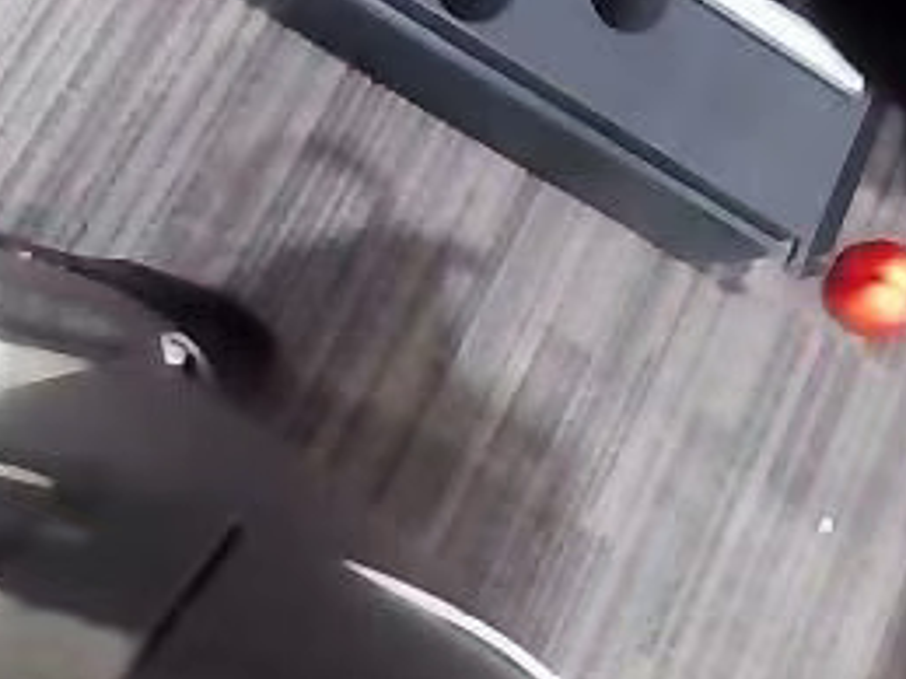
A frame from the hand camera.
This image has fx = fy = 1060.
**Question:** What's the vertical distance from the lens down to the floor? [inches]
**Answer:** 23.2

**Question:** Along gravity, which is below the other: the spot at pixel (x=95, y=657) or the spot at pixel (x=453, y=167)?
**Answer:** spot at pixel (x=453, y=167)

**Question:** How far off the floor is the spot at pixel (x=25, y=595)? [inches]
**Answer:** 15.0

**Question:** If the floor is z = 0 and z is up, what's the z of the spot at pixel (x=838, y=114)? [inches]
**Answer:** 6.0

